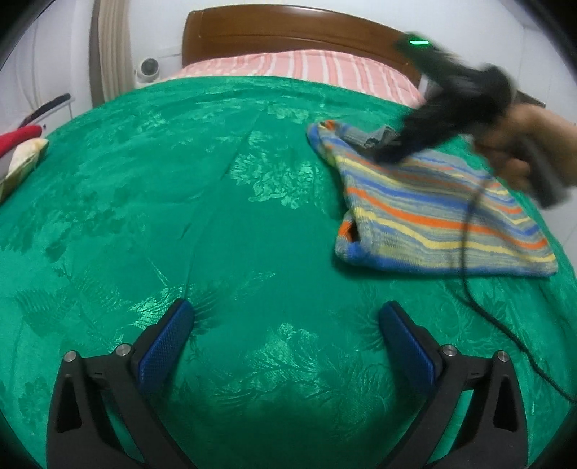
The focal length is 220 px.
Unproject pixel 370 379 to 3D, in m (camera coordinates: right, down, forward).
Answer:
(0.038, 0.063, 0.080)

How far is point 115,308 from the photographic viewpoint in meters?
0.085

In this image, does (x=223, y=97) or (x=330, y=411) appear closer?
(x=330, y=411)

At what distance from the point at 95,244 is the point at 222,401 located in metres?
0.125

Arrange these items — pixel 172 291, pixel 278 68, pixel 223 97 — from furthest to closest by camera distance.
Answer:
pixel 278 68
pixel 223 97
pixel 172 291

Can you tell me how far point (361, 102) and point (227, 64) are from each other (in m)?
1.077

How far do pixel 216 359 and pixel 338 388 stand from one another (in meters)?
0.053

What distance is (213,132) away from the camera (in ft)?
0.773

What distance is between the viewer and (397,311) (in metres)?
0.088

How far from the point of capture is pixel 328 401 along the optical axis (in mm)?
73

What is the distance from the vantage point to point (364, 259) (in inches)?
4.37

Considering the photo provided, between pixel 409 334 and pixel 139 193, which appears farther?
pixel 139 193

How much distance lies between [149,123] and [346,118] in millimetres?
337

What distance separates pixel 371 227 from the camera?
118 mm

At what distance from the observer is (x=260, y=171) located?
18.2 centimetres

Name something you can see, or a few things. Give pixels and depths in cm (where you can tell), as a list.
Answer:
- green bedspread (216, 216): 13.9 cm
- pink striped sheet (307, 65): 100.3 cm
- black cable (463, 254)
- striped knit garment (432, 216)

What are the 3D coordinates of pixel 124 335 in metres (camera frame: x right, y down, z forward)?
(-0.076, 0.045, 0.077)

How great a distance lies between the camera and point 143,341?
0.207ft
